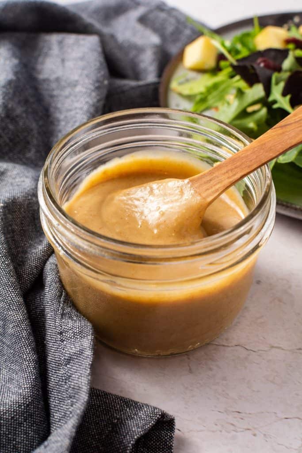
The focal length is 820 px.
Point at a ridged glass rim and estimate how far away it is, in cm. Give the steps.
Position in the image: (137, 247)
Edges: (40, 183), (273, 214)
Apparent size = √((273 - 40)² + (214 - 183)²) = 235 px
True size ≈ 8.3 cm
Distance = focal length × true size / apparent size = 820 × 8.3 / 235 = 29.0 cm
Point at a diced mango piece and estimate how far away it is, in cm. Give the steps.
Position in the image: (271, 38)
Edges: (254, 42), (288, 34)
Apparent size = √((288 - 254)² + (42 - 34)²) = 35 px
True size ≈ 1.9 cm
Distance = focal length × true size / apparent size = 820 × 1.9 / 35 = 44.5 cm
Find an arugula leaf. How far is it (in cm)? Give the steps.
Position in the image: (200, 82)
Edges: (171, 89), (233, 73)
Apparent size = √((233 - 171)² + (89 - 73)²) = 64 px
True size ≈ 3.4 cm
Distance = focal length × true size / apparent size = 820 × 3.4 / 64 = 43.6 cm
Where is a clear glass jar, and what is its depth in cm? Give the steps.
Position in the image: (152, 273)
Edges: (118, 112), (183, 351)
Apparent size = √((183 - 118)² + (351 - 112)²) = 248 px
True size ≈ 9.2 cm
Distance = focal length × true size / apparent size = 820 × 9.2 / 248 = 30.4 cm
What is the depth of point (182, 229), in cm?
30.6
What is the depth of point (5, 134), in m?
0.386
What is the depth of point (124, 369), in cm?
31.5
